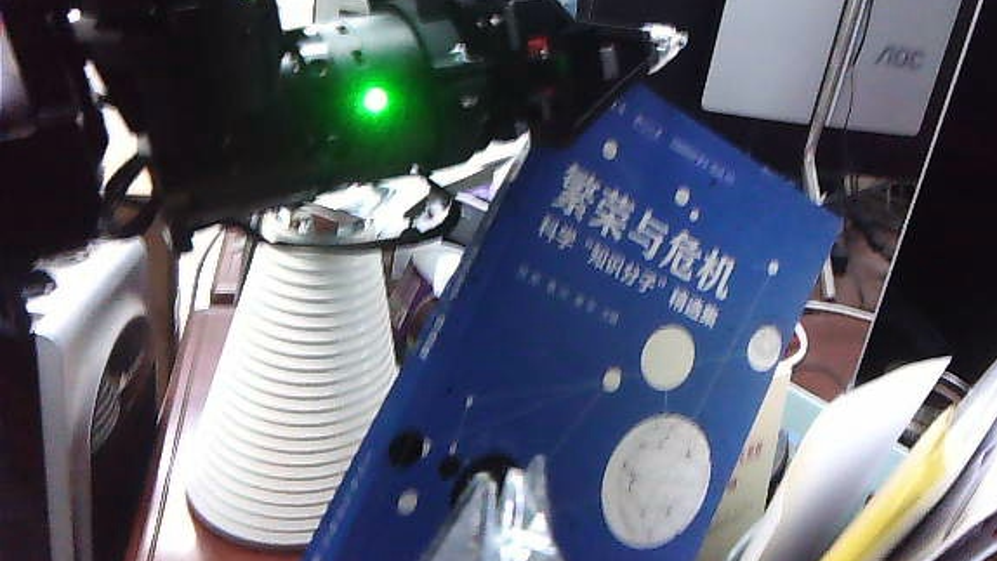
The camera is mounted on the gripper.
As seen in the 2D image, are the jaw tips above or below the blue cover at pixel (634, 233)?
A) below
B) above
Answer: A)
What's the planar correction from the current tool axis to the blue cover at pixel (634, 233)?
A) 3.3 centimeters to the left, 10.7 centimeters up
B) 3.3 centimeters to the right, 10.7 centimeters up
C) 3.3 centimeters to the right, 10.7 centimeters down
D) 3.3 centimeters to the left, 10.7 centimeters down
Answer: C)
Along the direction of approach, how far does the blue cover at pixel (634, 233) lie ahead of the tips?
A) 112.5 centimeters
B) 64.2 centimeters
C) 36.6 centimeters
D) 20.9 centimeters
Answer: D)
